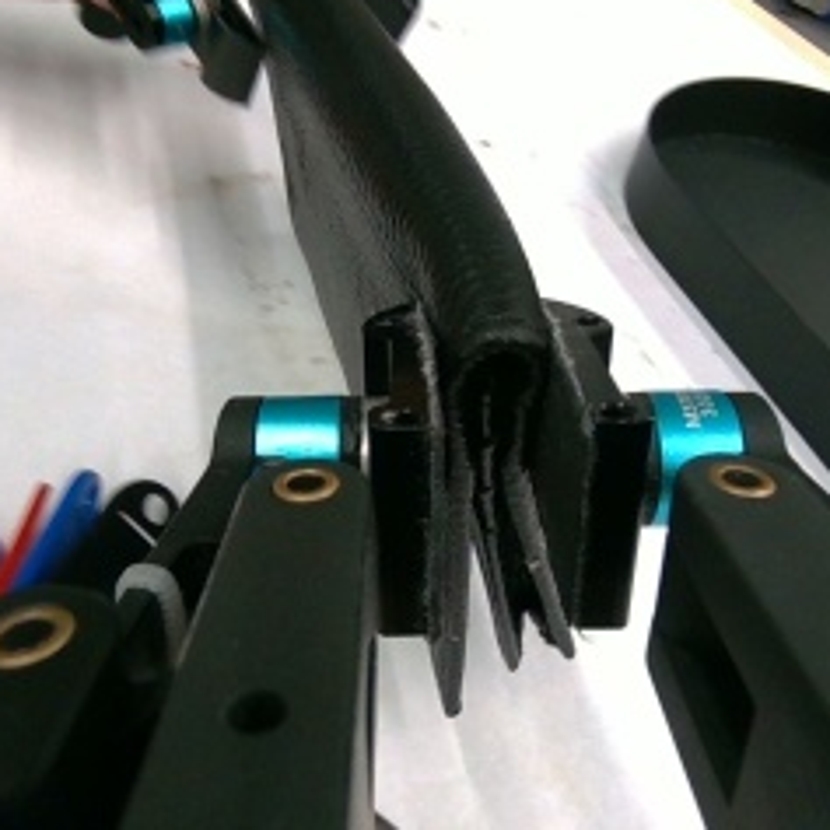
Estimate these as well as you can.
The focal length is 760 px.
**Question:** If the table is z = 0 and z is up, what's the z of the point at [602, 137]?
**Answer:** About 0.0 centimeters

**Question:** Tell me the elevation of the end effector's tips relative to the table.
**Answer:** About 8.2 centimeters

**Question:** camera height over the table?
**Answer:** About 16.9 centimeters

